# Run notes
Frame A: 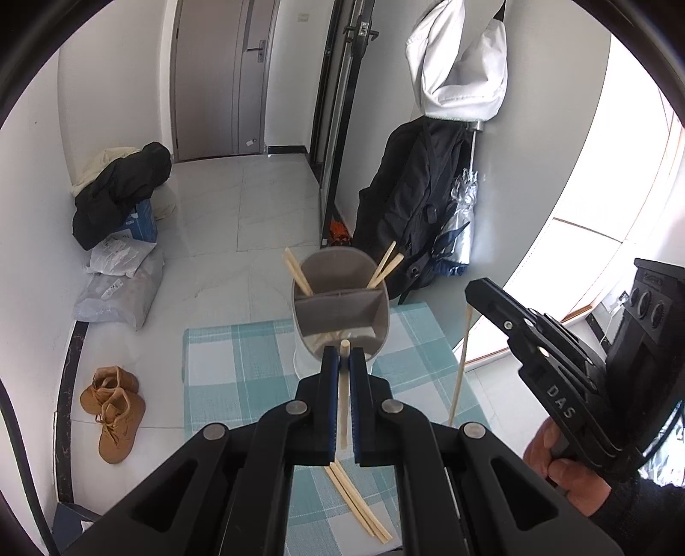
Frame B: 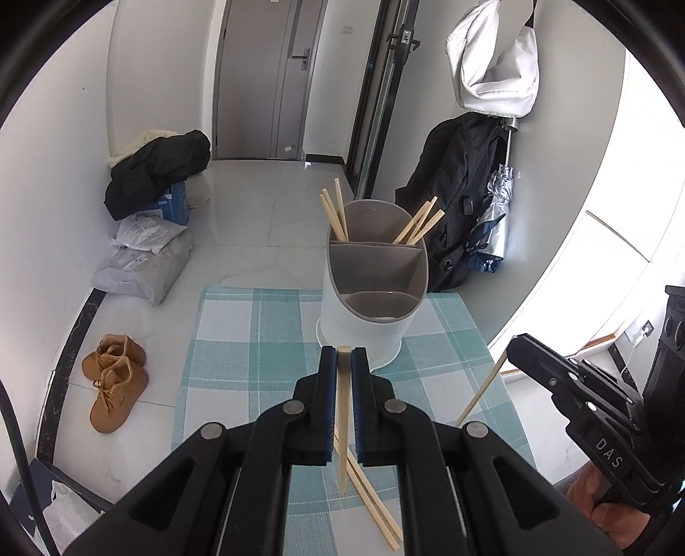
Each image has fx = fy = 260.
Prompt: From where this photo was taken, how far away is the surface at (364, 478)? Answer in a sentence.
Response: In this image, the depth of the surface at (364, 478) is roughly 222 mm.

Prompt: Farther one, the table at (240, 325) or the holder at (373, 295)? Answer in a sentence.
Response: Of the table at (240, 325) and the holder at (373, 295), the one farther from the camera is the table.

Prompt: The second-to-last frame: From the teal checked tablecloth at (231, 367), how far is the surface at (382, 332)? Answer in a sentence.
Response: The vector from the teal checked tablecloth at (231, 367) to the surface at (382, 332) has a length of 230 mm.

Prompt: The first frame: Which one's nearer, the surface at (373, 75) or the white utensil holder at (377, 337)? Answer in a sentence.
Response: The surface at (373, 75) and the white utensil holder at (377, 337) differ in depth, and the closer of them is the white utensil holder at (377, 337).

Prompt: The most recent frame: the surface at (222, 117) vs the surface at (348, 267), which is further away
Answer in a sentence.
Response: Checking the surface at (222, 117) against the surface at (348, 267), the farther from the camera turns out to be the surface at (222, 117).

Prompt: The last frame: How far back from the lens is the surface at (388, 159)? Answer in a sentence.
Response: From the lens, the surface at (388, 159) is about 1099 mm away.

